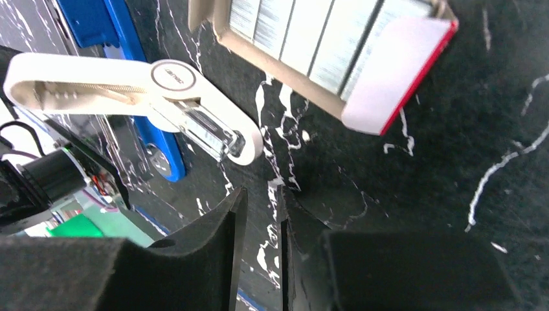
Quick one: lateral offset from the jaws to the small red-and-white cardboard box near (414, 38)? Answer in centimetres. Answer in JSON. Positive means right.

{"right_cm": 4.0}

